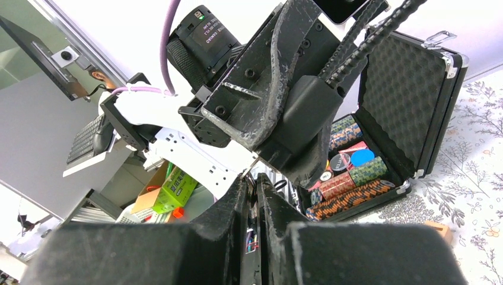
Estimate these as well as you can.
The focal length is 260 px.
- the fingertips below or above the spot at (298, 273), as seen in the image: above
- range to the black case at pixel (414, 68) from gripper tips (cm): 41.0
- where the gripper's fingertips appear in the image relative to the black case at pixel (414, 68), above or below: below
